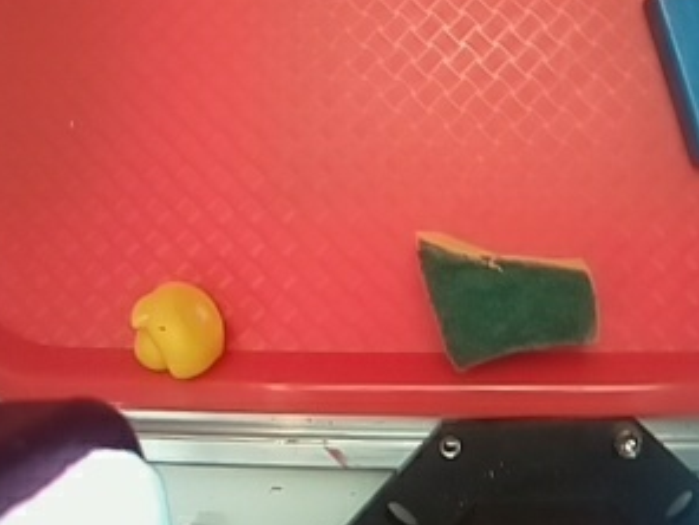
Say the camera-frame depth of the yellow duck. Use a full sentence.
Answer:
The yellow duck lies at roughly 10.7 inches from the camera.
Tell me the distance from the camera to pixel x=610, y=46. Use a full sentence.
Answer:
Along the camera's viewing axis, pixel x=610, y=46 is 10.7 inches out.
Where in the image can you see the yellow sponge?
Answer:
x=511, y=299
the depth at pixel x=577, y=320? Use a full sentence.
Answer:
The z-distance from the camera to pixel x=577, y=320 is 9.9 inches.
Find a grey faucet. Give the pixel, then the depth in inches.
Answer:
No grey faucet in view, so I can't say.
